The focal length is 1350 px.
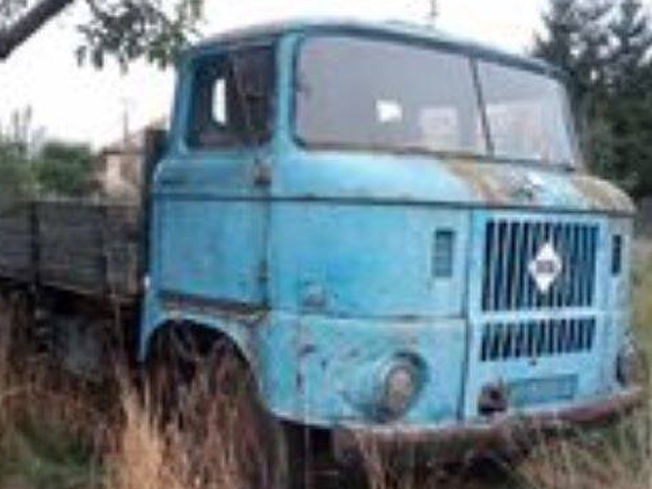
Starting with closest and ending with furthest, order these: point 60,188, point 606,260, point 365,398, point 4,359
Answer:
point 365,398 < point 606,260 < point 4,359 < point 60,188

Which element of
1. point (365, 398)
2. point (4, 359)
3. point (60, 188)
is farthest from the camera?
point (60, 188)

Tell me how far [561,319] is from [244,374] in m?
1.52

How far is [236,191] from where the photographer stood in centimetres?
645

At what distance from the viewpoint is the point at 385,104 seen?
643cm

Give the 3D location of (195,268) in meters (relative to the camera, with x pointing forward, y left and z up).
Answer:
(6.73, 0.65, -0.12)

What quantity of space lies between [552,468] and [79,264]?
298cm

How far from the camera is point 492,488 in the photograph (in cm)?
727

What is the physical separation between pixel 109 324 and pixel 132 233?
82 cm

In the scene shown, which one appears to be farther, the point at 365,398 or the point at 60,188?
the point at 60,188

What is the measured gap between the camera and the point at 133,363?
7753 millimetres

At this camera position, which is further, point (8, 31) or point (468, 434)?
point (8, 31)

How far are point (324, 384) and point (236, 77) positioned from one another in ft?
5.69

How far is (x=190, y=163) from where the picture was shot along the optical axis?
6923 millimetres

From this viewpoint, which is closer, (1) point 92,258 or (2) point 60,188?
(1) point 92,258

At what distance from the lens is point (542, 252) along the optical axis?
630 cm

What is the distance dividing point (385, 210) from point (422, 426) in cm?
93

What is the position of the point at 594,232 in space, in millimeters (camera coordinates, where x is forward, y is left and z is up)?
(6674, -1303, 58)

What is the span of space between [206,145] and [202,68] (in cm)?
43

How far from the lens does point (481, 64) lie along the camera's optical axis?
6978 mm

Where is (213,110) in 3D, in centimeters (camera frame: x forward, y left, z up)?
(693, 58, 69)

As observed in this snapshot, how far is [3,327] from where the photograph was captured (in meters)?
9.09

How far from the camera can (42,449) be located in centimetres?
792
